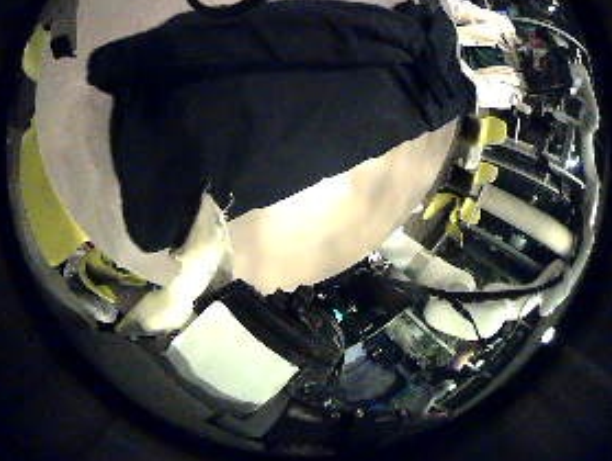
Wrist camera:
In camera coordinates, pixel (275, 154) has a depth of 141 millimetres.
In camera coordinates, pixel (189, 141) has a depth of 103 millimetres.
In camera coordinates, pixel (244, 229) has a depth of 205 millimetres.
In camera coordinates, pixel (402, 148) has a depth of 238 millimetres.
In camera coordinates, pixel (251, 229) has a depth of 209 millimetres.
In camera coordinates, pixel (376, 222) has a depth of 329 millimetres.
